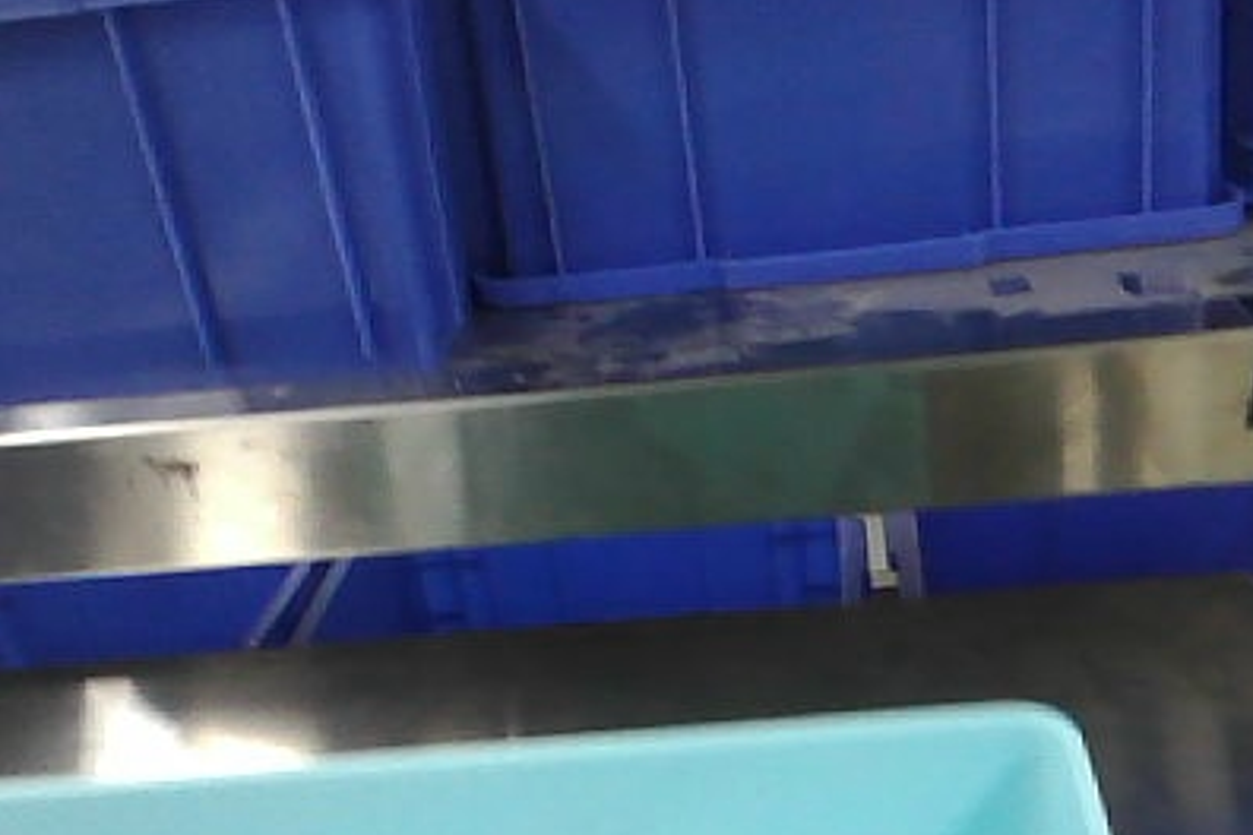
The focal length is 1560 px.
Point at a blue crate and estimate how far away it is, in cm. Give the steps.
Pixel: (751, 86)
Opposite edges: (487, 101), (1216, 57)
Apparent size = √((1216 − 487)² + (101 − 57)²) = 730 px
Physical size ≈ 32.1 cm
Distance = focal length × physical size ÷ apparent size = 1560 × 32.1 ÷ 730 = 68.6 cm
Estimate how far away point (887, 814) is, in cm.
37.1
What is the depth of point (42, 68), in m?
0.595
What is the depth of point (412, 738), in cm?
57.3
